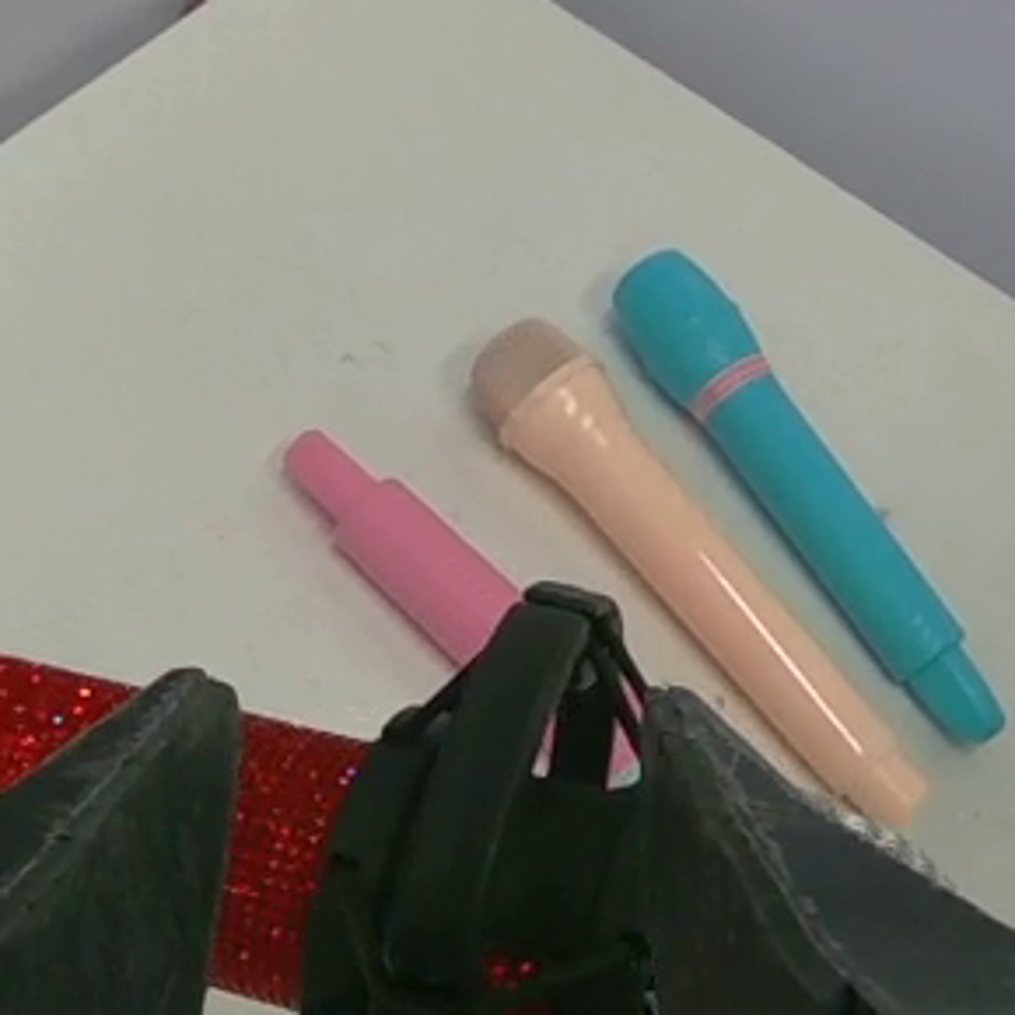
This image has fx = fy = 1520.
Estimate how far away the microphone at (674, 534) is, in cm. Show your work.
True size ≈ 23.1 cm
Edges: (491, 341), (922, 796)
Size in pixels = √((922 − 491)² + (796 − 341)²) = 627 px
Depth = focal length × true size ÷ size in pixels = 1520 × 23.1 ÷ 627 = 56.0 cm
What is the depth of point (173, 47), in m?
0.672
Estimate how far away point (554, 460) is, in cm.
57.6
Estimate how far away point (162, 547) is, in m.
0.531
